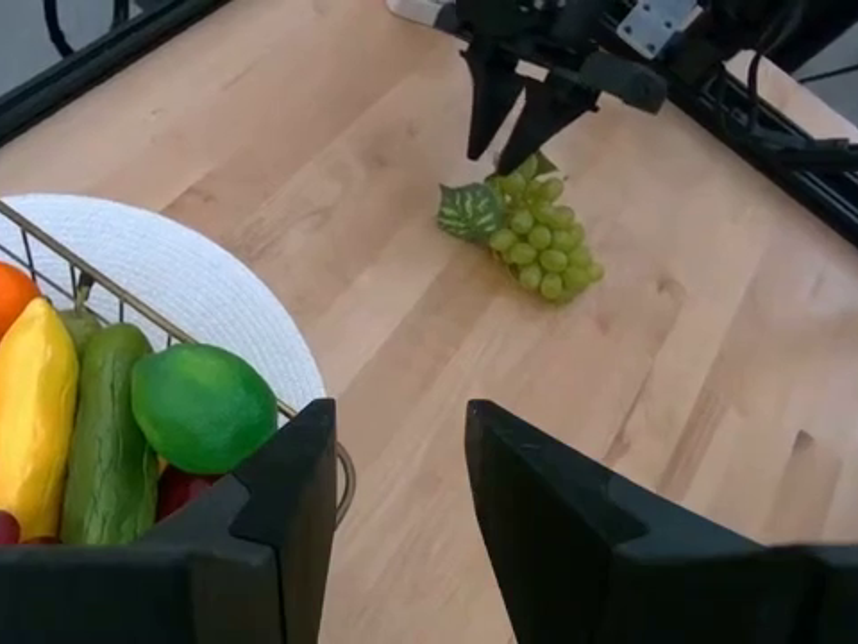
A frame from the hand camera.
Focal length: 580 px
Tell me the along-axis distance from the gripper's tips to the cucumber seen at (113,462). approximately 0.113 meters
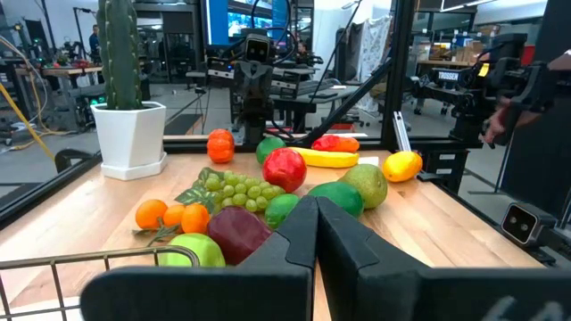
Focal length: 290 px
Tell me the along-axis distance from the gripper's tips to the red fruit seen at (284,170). approximately 0.368 meters
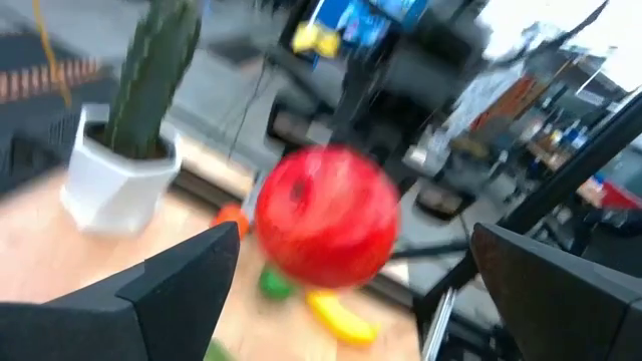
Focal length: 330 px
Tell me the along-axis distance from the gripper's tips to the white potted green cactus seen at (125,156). approximately 0.326 meters
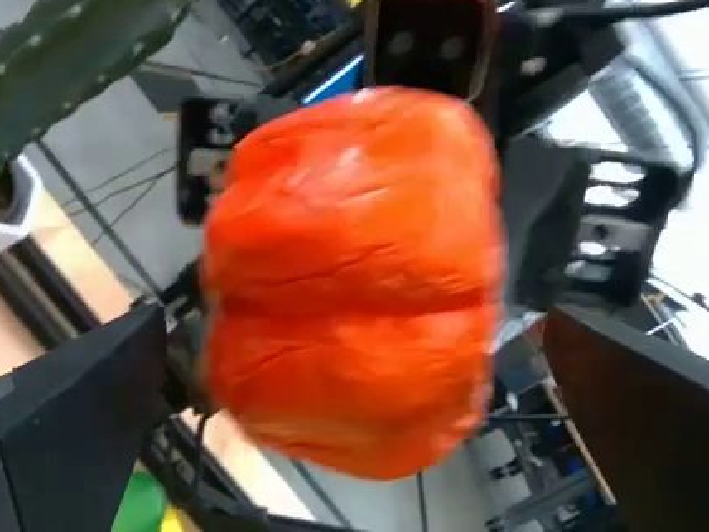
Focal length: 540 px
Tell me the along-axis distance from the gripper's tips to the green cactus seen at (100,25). approximately 0.240 meters
